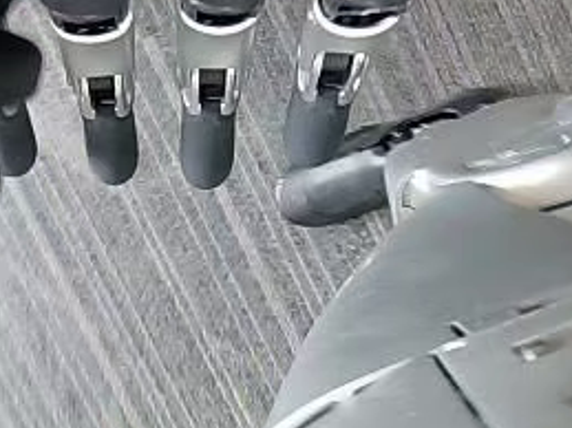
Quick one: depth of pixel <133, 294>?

64.4 cm

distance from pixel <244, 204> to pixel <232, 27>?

45.5 cm

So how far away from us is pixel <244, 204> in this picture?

62.1 cm

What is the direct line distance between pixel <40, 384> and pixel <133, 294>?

14.4 cm

